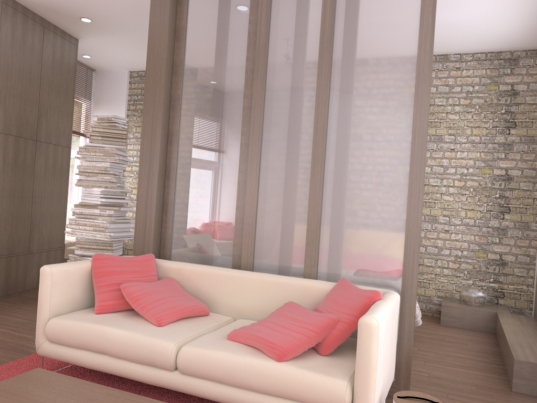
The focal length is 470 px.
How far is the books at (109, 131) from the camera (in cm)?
502.9
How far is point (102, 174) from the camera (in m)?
5.03
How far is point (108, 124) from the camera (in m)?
5.03
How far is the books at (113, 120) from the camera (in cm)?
503.3
